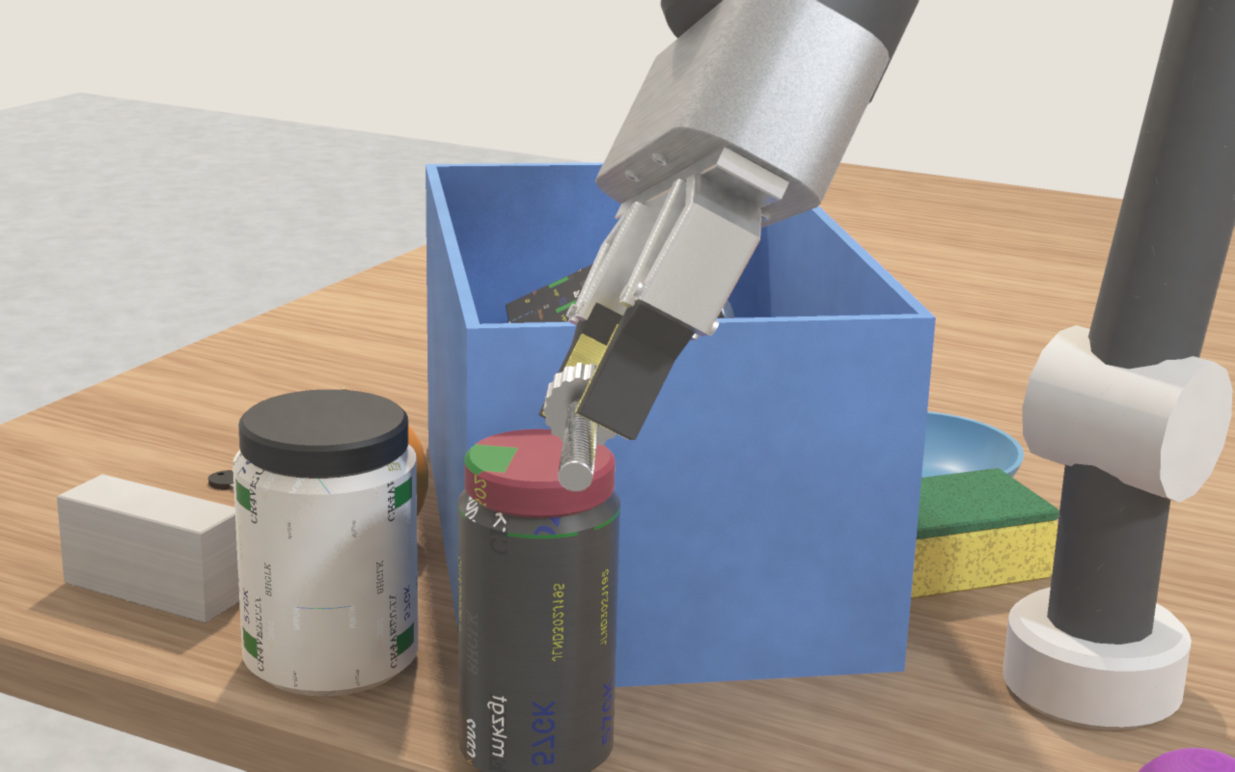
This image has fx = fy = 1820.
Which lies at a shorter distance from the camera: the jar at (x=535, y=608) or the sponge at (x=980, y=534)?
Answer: the jar
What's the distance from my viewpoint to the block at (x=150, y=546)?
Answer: approx. 0.861 metres
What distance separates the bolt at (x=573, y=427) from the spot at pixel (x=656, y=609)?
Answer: approx. 0.294 metres
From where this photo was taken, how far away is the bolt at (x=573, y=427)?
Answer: approx. 0.523 metres
